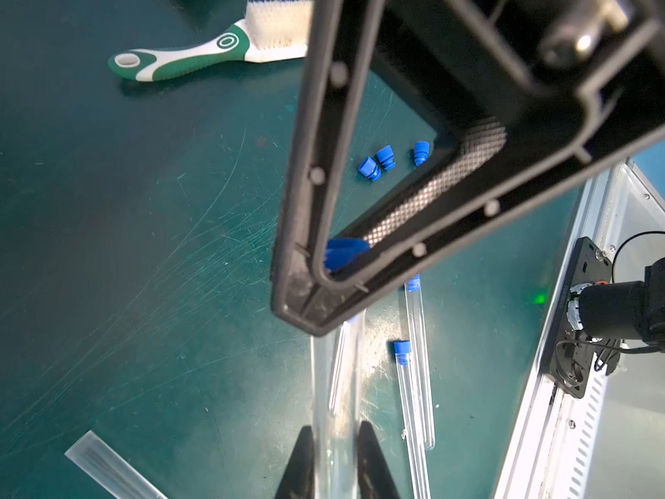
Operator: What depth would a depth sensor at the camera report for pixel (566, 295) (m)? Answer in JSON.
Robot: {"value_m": 0.340}
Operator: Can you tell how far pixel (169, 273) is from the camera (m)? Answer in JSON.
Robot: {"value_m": 0.204}
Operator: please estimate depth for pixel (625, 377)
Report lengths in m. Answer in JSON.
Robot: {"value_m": 0.368}
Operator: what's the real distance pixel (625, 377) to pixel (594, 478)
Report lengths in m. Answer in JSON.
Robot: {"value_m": 0.135}
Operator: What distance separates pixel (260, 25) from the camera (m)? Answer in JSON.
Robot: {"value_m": 0.233}
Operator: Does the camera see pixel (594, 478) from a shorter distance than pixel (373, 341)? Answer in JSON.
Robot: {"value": false}
